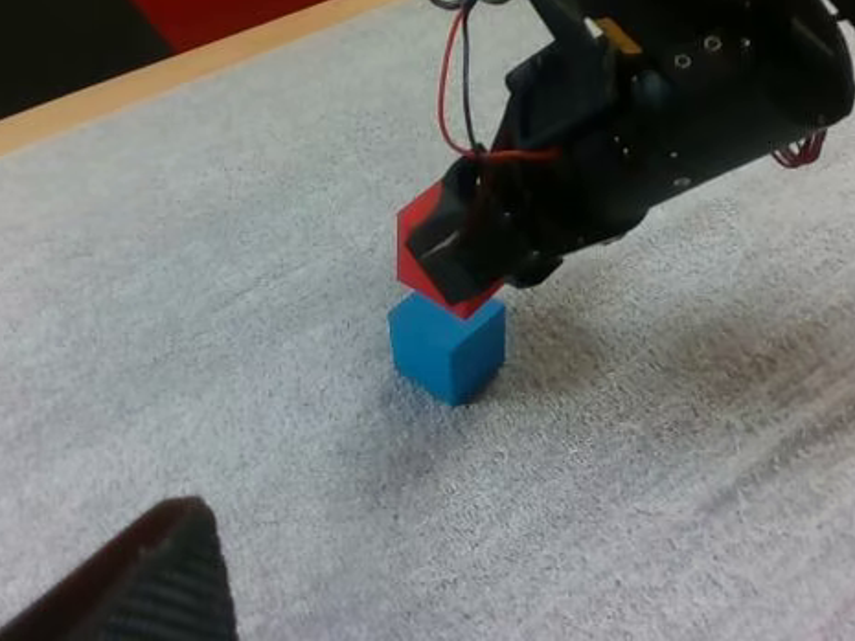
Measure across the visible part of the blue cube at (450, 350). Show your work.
Actual span: about 5.4 cm
Endpoints: (393, 345), (505, 355)
Span in the image = sqrt((505 - 393)^2 + (355 - 345)^2) = 112 px
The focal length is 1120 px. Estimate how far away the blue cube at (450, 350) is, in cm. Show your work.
Depth = focal length * actual span / span in the image = 1120 * 5.4 / 112 = 54.0 cm
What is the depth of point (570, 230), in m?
0.391
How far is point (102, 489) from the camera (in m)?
0.490
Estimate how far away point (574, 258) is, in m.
0.603
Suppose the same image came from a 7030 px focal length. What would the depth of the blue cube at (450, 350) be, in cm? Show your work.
Depth = focal length * actual span / span in the image = 7030 * 5.4 / 112 = 338.9 cm
